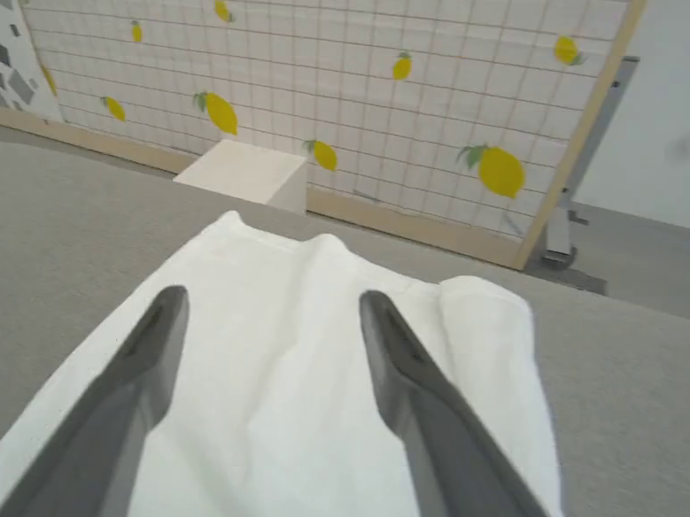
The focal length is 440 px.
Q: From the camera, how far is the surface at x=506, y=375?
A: Estimated at 0.285 m.
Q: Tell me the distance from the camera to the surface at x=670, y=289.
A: Roughly 0.977 m.
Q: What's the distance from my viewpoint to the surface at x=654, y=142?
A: The depth is 0.898 m.
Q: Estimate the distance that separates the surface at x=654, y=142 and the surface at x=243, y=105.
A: Looks like 0.788 m.
